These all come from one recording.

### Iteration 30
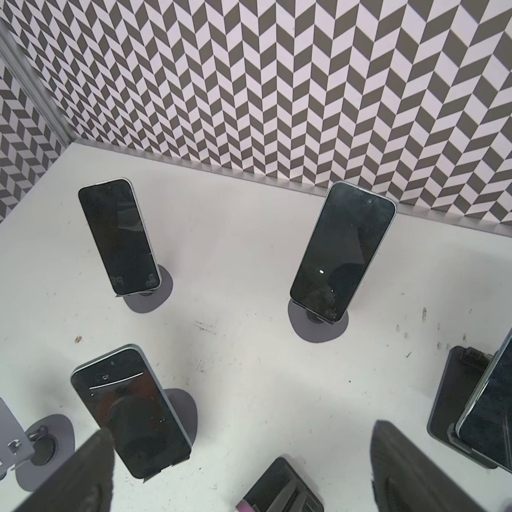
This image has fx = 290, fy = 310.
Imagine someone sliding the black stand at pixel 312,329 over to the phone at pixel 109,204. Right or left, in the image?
Left


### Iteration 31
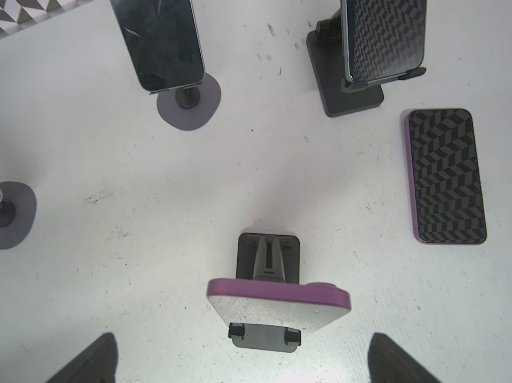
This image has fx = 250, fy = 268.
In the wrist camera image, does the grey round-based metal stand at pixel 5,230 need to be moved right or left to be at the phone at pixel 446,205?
Right

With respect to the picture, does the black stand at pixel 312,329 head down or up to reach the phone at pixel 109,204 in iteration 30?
Up

